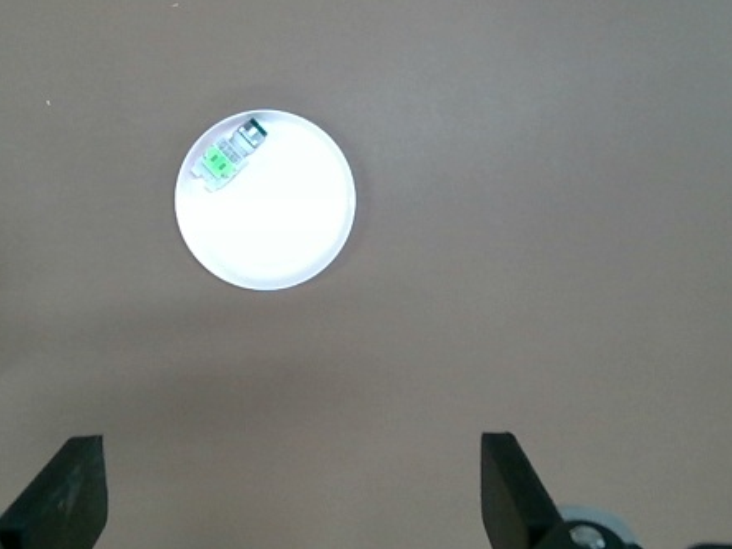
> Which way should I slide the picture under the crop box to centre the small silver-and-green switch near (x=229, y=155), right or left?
right
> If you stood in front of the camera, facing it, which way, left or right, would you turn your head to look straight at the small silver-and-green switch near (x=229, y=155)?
right
